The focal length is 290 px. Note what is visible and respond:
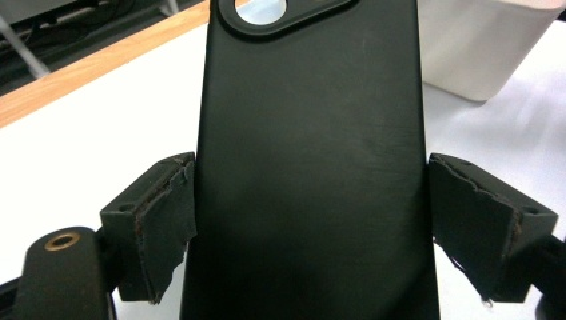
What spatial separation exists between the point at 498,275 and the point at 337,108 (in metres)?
0.057

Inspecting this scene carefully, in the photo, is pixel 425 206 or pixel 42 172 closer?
pixel 425 206

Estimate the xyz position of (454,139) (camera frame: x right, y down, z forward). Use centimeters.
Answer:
(15.4, -1.9, 25.8)

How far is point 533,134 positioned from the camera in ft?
0.851

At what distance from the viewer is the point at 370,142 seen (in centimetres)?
8.8

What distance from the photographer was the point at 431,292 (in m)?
0.084

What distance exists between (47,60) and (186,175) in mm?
1907

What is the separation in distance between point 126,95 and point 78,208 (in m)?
0.139

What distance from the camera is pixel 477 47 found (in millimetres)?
247

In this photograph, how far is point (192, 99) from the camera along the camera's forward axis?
0.306 m

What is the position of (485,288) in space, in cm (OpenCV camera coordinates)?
(4.5, 2.9, 6.4)

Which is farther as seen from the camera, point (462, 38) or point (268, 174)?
point (462, 38)

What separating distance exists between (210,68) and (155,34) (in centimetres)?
41.3

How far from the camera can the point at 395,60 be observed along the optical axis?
0.093 meters

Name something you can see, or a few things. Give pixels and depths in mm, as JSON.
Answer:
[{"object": "black phone case", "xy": [310, 134], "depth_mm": 88}]

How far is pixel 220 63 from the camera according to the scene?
0.089 m

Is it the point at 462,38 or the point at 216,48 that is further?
the point at 462,38

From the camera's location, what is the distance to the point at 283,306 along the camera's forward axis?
3.10 inches
